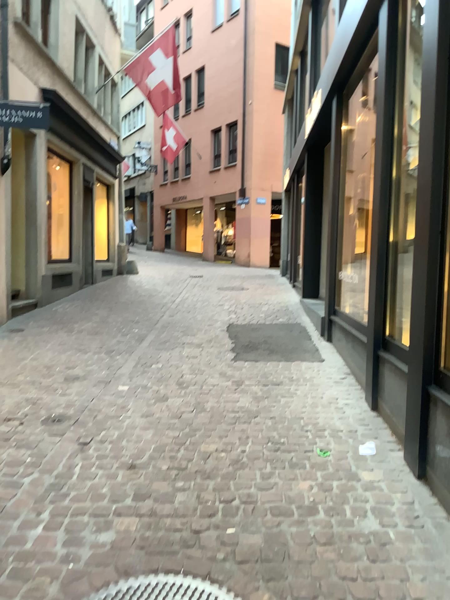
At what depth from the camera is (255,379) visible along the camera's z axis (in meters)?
4.43

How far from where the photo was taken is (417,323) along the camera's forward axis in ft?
8.28

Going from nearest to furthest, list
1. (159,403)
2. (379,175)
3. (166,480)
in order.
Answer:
(166,480) < (379,175) < (159,403)

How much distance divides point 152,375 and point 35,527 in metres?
2.39

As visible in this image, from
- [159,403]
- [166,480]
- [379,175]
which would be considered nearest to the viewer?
[166,480]

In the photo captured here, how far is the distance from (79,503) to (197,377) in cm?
216

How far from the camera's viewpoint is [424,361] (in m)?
2.49

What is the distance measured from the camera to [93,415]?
3.61 meters

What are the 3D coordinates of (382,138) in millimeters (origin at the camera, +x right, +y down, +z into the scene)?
(1092, -1072, 3443)

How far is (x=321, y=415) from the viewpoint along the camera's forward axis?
3.58 metres

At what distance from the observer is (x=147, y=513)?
2.36 metres

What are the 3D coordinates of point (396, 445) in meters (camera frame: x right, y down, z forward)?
(1.06, 0.94, 3.07)

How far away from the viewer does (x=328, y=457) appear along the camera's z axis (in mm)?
2916

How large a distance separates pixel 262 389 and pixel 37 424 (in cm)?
178

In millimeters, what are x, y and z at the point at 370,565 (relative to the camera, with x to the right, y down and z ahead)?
(577, 1071, 1965)

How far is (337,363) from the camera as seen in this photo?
4.93 metres

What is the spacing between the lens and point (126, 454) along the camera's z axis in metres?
2.97

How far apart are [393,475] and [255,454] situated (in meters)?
0.78

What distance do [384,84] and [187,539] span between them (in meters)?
3.10

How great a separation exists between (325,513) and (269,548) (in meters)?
0.39

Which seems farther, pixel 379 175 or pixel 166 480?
pixel 379 175
